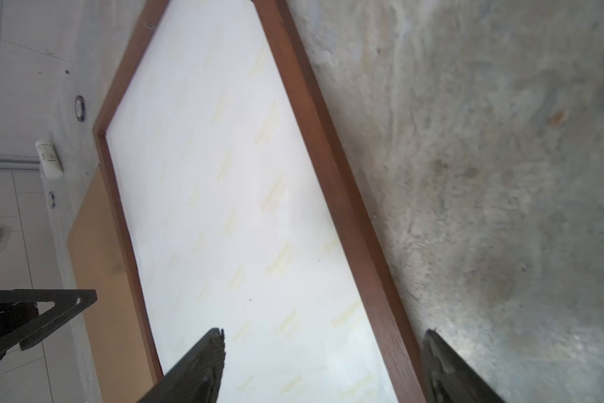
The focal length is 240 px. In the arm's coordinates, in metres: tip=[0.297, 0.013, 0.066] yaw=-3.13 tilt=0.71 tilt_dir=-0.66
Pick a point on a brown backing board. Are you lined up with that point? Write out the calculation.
Brown backing board: pixel (400, 351)
Going straight down, the gripper lands at: (368, 300)
Offset right in the image ≈ 0.019 m
Offset up in the image ≈ -0.022 m
Image right, in the arm's axes = (cos(yaw), sin(yaw)) = (cos(-3.13), sin(-3.13)) = (-1.000, -0.012)
Image up, in the arm's axes = (-sin(yaw), cos(yaw)) = (0.012, -1.000)
Move = offset right · image right + offset up · image up = 0.019 · (-1.000, -0.012) + (-0.022) · (0.012, -1.000) = (-0.019, 0.022) m
Goal = tip + move = (0.297, 0.013) + (-0.019, 0.022) = (0.278, 0.035) m
Distance to move = √((-0.019)² + 0.022²) = 0.029 m
Lined up (within 0.02 m)? 0.029 ≥ 0.02, so no
